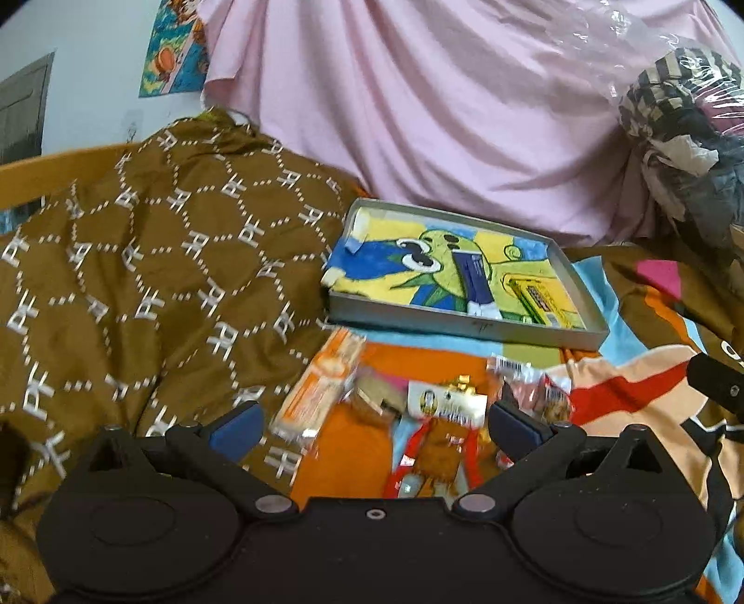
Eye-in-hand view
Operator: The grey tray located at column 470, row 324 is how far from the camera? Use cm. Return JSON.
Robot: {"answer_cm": 36.7}
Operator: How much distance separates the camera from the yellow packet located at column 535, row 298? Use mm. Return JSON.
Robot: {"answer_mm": 432}
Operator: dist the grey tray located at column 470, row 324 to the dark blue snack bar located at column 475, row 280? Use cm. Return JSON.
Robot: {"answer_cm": 10.3}
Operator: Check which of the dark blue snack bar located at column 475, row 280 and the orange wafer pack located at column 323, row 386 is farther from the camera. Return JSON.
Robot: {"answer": "dark blue snack bar"}
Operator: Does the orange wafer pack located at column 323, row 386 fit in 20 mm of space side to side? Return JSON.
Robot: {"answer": false}
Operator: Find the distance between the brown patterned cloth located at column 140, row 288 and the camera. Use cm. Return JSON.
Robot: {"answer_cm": 27.8}
